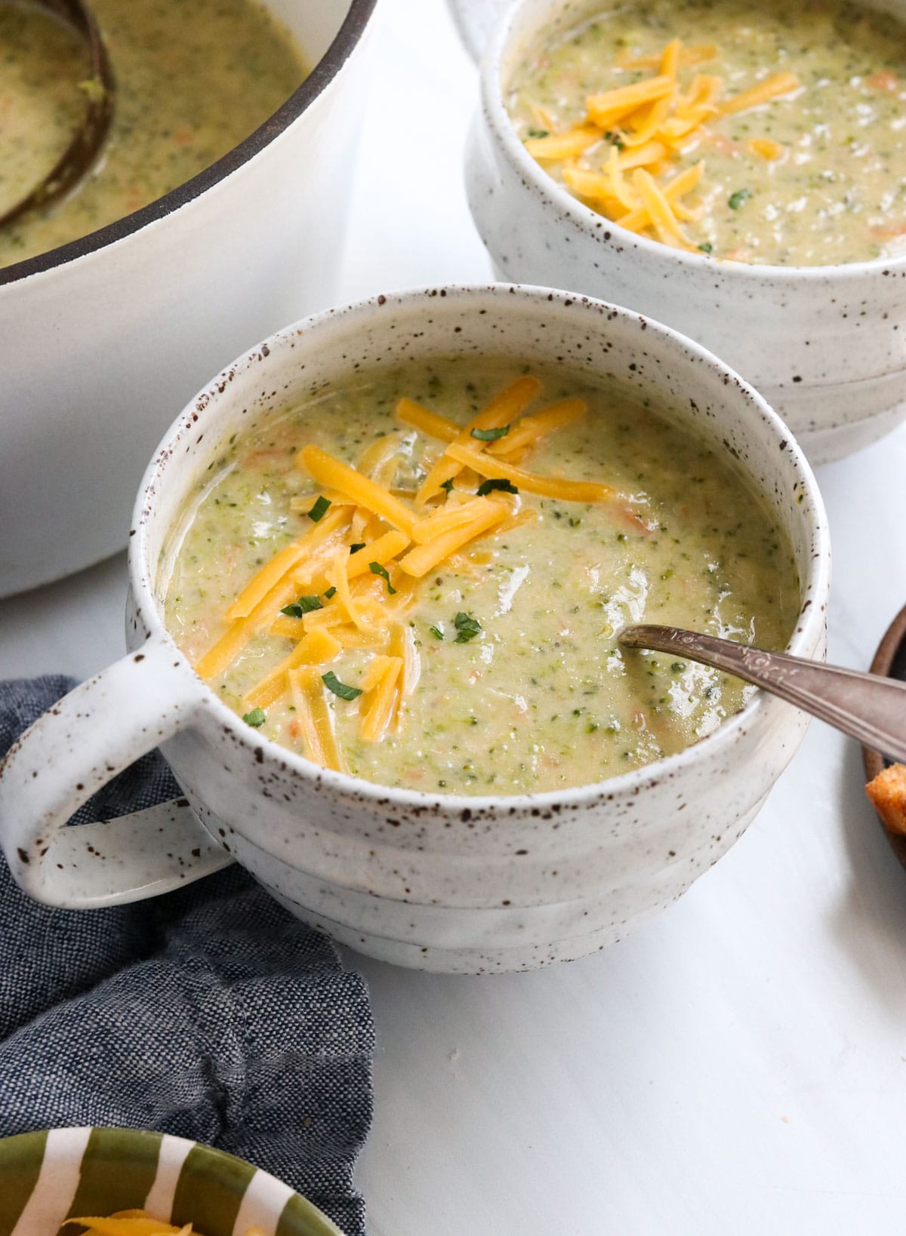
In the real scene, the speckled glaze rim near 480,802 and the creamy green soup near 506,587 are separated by 0.065m, point to point.
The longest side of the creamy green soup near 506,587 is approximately 0.112m.
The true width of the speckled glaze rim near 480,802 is 0.115m.
